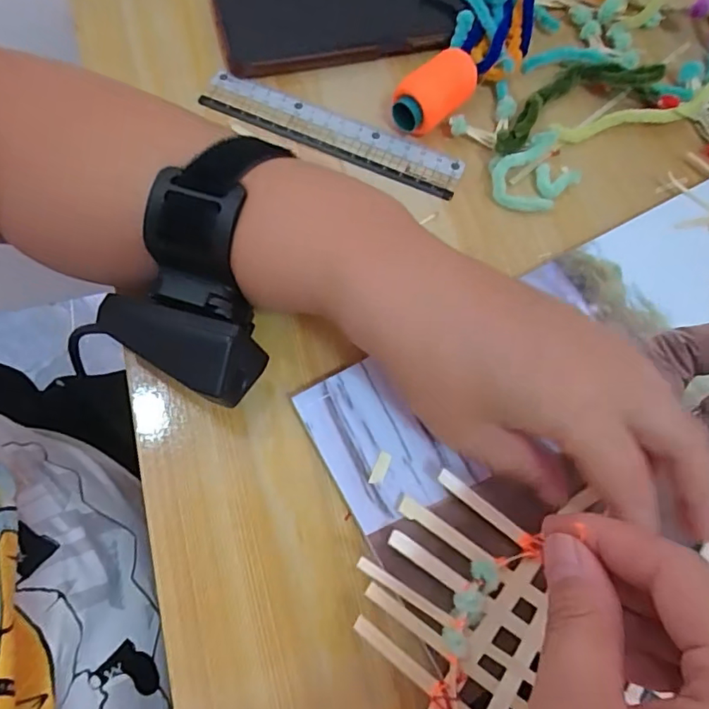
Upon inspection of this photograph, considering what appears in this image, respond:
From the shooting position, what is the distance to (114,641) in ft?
0.800

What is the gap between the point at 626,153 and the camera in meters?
0.305

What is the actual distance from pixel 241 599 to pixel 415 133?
0.259 meters

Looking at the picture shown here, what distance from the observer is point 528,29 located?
0.324 meters

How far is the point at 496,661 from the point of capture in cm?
20.5

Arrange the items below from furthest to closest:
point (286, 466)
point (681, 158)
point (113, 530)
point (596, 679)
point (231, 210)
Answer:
point (681, 158), point (113, 530), point (286, 466), point (231, 210), point (596, 679)

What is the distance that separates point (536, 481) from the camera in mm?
213

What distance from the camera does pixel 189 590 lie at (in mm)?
219

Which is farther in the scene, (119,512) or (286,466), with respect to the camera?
(119,512)

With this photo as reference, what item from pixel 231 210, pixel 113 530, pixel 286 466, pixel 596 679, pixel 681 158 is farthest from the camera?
pixel 681 158

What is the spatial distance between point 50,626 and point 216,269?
16.6 centimetres

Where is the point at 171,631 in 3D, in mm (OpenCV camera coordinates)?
(-75, 114, 214)

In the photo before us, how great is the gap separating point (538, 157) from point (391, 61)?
11.4cm

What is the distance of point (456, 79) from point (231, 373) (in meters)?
0.210

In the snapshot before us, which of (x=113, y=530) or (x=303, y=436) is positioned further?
(x=113, y=530)

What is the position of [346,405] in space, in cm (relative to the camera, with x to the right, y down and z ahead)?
(-0.4, 2.3, 23.8)

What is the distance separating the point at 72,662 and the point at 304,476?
0.403 ft

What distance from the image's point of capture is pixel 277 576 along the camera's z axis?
223 mm

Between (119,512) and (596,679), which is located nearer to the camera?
(596,679)

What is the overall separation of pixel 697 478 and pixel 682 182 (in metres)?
0.192

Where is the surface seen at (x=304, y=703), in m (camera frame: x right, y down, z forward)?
(-0.020, 0.138, 0.206)

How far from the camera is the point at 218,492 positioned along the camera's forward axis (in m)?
0.233

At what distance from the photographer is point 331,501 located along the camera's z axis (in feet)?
0.765
